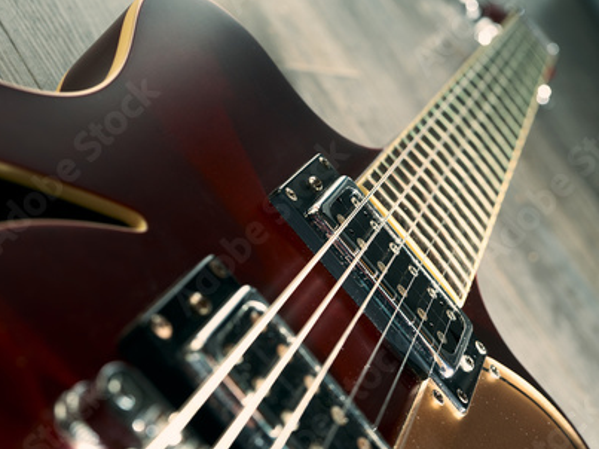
<question>how far is it the fretboard at [462, 155] to the spot at pixel [149, 353]
[A] 0.35 meters [B] 0.17 meters</question>
<answer>[A] 0.35 meters</answer>
<question>Please compute the straight-line distance between the spot at pixel [188, 311] and the spot at pixel [451, 219].
[A] 0.43 meters [B] 0.26 meters</question>
<answer>[B] 0.26 meters</answer>
<question>What's the camera's distance to the fretboard at [462, 155]?
[A] 1.30 meters [B] 0.31 meters [C] 0.64 meters</question>
<answer>[C] 0.64 meters</answer>
<question>Find the distance between the spot at pixel [149, 353] and the camera.
[A] 0.16 meters [B] 0.07 meters [C] 0.36 meters [D] 0.03 meters</question>
<answer>[C] 0.36 meters</answer>
<question>How far is the spot at pixel [158, 229] from where the picture was taken?
[A] 0.72 meters [B] 0.40 meters</question>
<answer>[B] 0.40 meters</answer>
<question>From this vantage point, how far off is the spot at pixel [451, 219]?
[A] 0.58 meters [B] 1.10 meters</question>
<answer>[A] 0.58 meters</answer>
<question>How far back from the lens is the spot at pixel [188, 311]?
[A] 0.38 meters [B] 0.08 meters [C] 0.17 meters</question>
<answer>[A] 0.38 meters</answer>
